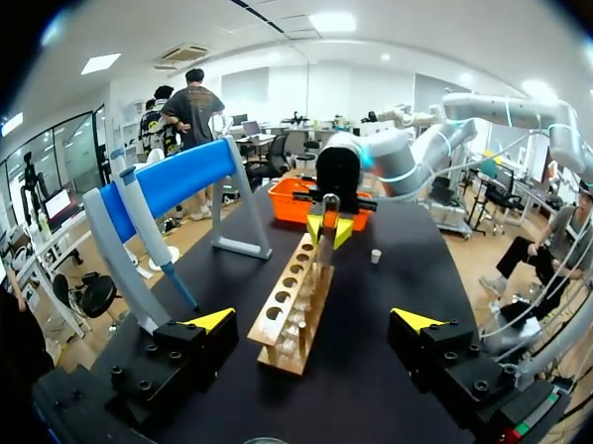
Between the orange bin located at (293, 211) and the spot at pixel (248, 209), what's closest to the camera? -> The spot at pixel (248, 209).
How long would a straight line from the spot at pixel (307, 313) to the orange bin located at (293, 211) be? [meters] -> 0.362 m.
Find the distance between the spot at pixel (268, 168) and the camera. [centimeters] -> 245.0 cm.
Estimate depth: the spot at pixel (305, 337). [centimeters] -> 28.4 cm.
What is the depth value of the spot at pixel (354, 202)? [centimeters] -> 32.2 cm.
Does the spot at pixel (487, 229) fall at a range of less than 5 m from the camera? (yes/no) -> Yes.
